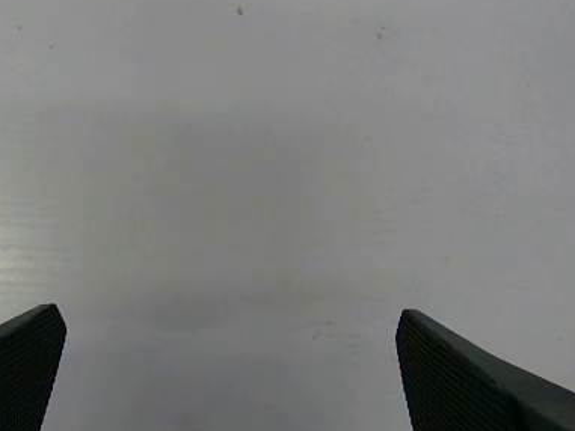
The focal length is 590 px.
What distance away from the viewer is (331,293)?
302mm

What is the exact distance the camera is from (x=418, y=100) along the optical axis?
337 mm

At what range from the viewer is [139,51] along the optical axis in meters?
0.281

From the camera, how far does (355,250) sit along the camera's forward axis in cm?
31.0

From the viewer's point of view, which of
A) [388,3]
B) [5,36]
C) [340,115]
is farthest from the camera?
[388,3]

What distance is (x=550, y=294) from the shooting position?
0.355 meters

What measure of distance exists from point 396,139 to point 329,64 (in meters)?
0.054

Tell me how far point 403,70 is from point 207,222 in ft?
0.468

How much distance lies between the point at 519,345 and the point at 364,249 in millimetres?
113

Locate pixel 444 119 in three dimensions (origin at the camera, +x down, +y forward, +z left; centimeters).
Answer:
(-5.4, 34.2, -8.8)

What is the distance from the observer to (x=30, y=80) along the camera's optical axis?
0.260 m

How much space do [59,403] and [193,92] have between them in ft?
0.514

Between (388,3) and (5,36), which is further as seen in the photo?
(388,3)

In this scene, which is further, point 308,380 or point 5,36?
point 308,380

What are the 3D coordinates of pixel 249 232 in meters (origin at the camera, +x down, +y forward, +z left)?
(0.009, 0.290, 0.019)

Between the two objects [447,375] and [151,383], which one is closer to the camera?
[447,375]

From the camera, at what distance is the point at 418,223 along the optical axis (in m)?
0.327

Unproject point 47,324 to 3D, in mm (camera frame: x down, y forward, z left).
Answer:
(26, 136, 57)

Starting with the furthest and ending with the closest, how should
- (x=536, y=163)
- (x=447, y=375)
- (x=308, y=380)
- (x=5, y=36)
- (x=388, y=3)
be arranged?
1. (x=536, y=163)
2. (x=388, y=3)
3. (x=308, y=380)
4. (x=5, y=36)
5. (x=447, y=375)

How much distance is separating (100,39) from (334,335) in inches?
7.20

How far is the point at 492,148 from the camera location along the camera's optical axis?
352 millimetres

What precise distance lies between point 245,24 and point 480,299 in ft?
0.644

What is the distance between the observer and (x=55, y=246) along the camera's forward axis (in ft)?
0.836
